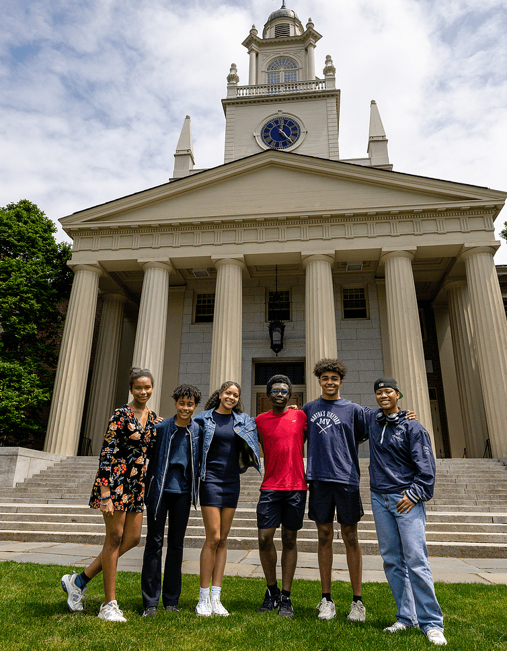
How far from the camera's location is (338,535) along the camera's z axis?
30.0 feet

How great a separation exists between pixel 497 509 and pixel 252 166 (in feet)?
49.0

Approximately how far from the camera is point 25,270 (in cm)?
2018

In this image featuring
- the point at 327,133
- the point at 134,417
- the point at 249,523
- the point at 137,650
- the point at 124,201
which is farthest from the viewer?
the point at 327,133

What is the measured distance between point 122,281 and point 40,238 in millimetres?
3863

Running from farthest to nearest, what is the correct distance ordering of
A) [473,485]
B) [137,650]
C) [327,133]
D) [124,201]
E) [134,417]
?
[327,133] > [124,201] > [473,485] > [134,417] > [137,650]

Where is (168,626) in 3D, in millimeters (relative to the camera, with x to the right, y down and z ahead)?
(-693, 2457, 4092)

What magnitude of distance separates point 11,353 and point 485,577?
18.3 m

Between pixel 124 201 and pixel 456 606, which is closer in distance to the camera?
pixel 456 606

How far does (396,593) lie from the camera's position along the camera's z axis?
169 inches

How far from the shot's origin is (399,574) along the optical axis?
14.0 feet

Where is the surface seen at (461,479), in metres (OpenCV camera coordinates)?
(5.55, 4.10, 13.04)

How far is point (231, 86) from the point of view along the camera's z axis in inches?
1183

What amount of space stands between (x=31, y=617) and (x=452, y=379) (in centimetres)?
1997

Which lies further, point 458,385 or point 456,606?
point 458,385

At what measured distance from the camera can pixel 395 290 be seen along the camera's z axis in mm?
17497

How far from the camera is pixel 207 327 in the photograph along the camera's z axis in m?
22.1

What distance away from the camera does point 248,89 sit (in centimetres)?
2985

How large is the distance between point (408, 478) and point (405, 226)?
15.5 m

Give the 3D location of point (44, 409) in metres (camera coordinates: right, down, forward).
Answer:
(-9.91, 3.97, 23.57)

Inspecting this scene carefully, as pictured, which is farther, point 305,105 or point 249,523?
point 305,105

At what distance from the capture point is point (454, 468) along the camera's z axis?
13961 mm

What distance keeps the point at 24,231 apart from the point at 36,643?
1998cm
